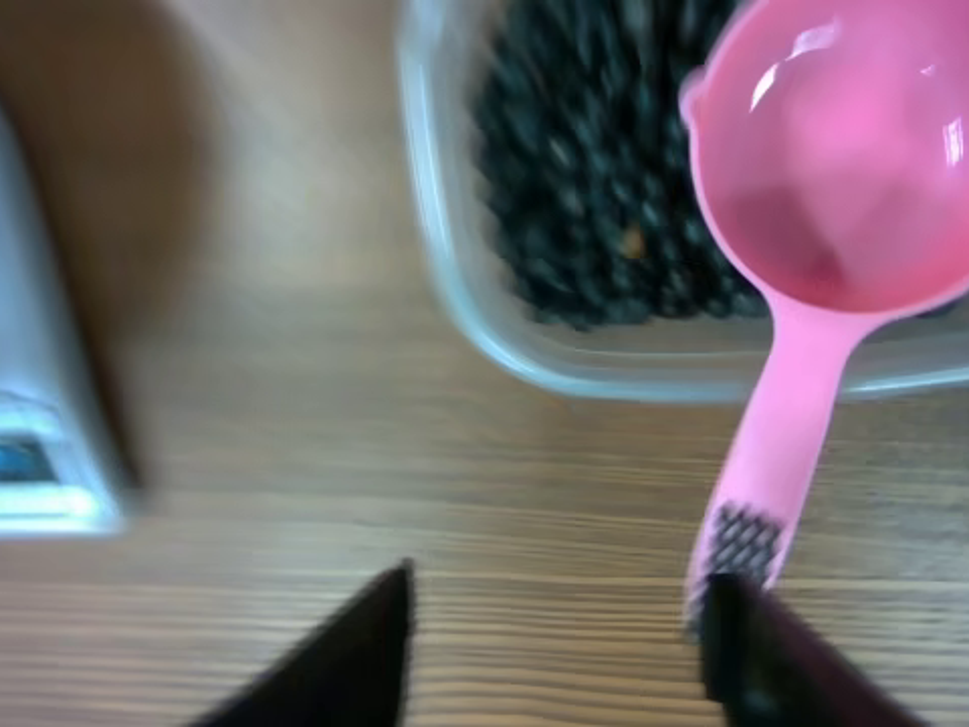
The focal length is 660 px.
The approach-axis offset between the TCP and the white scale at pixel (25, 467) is 139 millimeters.
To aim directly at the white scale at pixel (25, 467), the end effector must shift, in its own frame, down.
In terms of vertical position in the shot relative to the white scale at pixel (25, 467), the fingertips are further down.
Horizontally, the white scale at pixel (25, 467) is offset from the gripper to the left.
